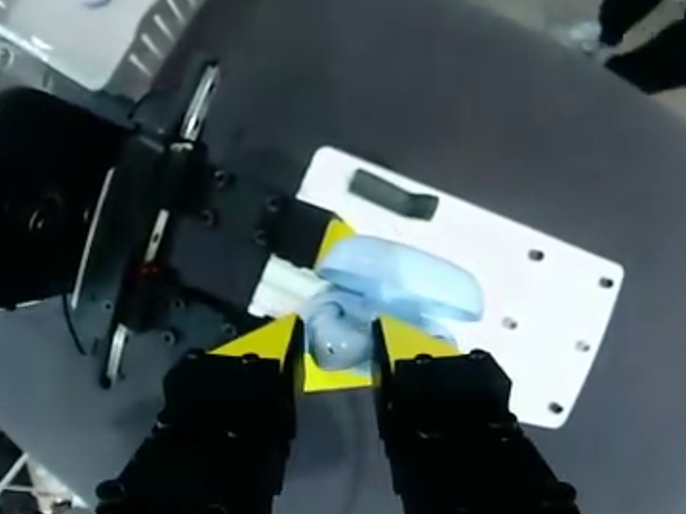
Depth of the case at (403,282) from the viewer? Maybe 108 mm.
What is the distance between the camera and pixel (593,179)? Maybe 306 mm.
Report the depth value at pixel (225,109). I'd estimate 317 mm.
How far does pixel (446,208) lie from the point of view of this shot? Roughly 306 mm.
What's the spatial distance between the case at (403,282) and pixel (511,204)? They're about 241 mm apart.
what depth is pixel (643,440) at It's about 309 mm away.
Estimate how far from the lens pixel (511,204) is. Estimated at 310 mm.
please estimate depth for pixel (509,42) Looks like 305 mm.
